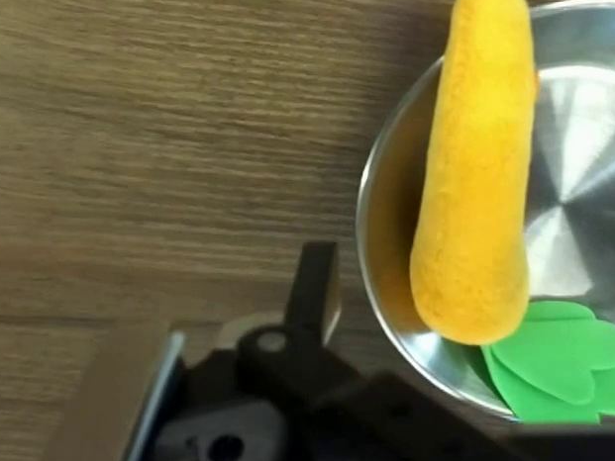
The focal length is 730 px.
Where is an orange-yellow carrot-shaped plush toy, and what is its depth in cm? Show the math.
Location: (467, 261)
Edges: (427, 150), (529, 154)
Size in the image = sqrt((529 - 427)^2 + (154 - 150)^2) = 102 px
Real size ≈ 2.7 cm
Depth = focal length * real size / size in the image = 730 * 2.7 / 102 = 19.3 cm
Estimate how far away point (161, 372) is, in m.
0.105
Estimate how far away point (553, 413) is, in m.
0.214
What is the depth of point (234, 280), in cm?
25.9
